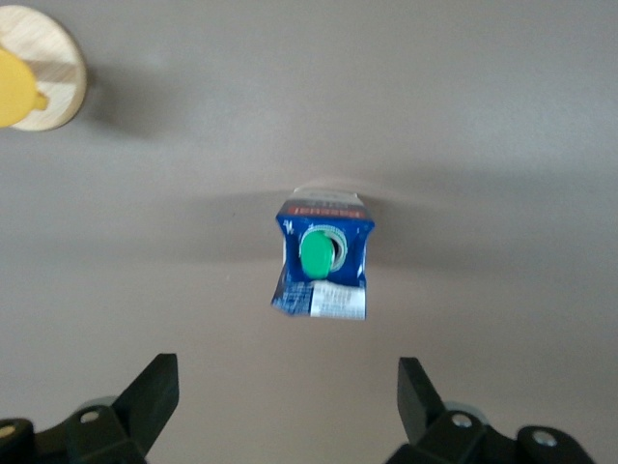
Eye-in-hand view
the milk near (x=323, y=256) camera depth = 249 millimeters
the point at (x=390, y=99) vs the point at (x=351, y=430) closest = the point at (x=390, y=99)
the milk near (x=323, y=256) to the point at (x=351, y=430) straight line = 371 millimeters
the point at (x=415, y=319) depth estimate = 474 millimeters
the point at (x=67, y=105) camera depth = 415 millimeters
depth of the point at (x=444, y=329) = 476 millimeters
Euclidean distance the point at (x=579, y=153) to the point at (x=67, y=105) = 584 millimeters
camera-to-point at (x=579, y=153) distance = 425 millimeters
